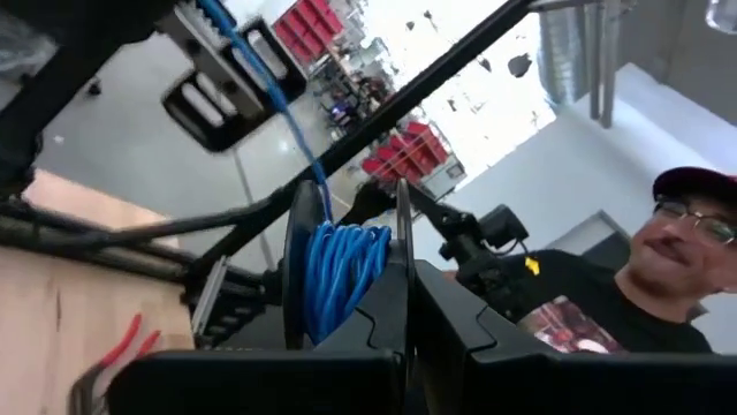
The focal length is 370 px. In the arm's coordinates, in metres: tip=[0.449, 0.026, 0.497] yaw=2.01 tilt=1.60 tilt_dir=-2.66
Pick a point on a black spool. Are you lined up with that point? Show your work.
Black spool: at (308, 211)
Where the gripper would land if lowered vertically: below the image
Gap right in the image: about -0.030 m
Gap up in the image: about 0.020 m
Image right, in the arm's axes = (cos(yaw), sin(yaw)) = (cos(2.01), sin(2.01)) = (-0.425, 0.905)
Image up, in the arm's axes = (-sin(yaw), cos(yaw)) = (-0.905, -0.425)
Move = gap right * image right + gap up * image up = -0.030 * (-0.425, 0.905) + 0.020 * (-0.905, -0.425) = (-0.005, -0.036) m
Goal = tip + move = (0.449, 0.026) + (-0.005, -0.036) = (0.444, -0.010) m
Distance to move = sqrt((-0.005)^2 + (-0.036)^2) = 0.036 m
Lined up (within 0.02 m)? 0.036 >= 0.02, so no
